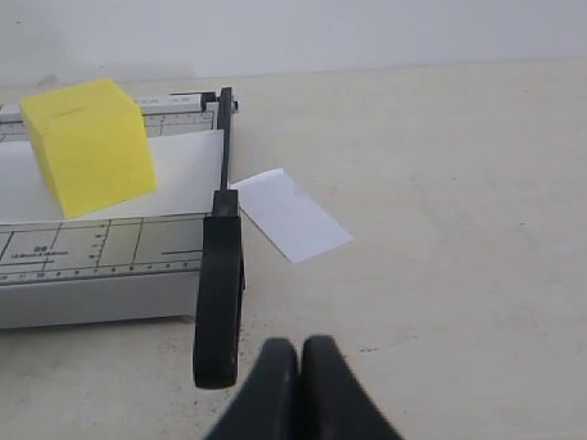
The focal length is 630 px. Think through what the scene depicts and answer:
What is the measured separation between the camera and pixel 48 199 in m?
0.422

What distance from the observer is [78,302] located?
363 millimetres

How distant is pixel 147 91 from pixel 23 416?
0.390 meters

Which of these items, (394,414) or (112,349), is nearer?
(394,414)

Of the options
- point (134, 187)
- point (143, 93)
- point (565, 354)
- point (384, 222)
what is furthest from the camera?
point (143, 93)

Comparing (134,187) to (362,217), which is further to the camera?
(362,217)

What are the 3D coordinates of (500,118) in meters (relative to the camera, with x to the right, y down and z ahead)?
(0.186, -0.091, 0.569)

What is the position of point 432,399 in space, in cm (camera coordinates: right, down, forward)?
(7.1, 9.3, 32.7)

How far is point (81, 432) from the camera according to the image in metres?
0.320

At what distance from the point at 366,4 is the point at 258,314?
14.75 inches

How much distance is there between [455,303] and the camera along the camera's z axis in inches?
15.03

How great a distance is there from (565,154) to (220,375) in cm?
37.4

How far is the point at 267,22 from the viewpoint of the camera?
63.1 cm

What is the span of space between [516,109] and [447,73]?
99 millimetres

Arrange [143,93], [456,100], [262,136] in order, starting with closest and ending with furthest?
[262,136], [456,100], [143,93]

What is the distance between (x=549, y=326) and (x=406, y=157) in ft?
0.660

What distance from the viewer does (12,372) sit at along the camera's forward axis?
35.4cm

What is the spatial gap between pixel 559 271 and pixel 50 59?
0.521 meters

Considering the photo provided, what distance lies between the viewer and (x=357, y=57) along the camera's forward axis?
656mm

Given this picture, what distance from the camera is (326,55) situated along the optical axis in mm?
654

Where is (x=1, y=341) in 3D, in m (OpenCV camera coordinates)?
(-0.169, 0.071, 0.373)

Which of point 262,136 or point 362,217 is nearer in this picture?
point 362,217

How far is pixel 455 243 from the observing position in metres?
0.429
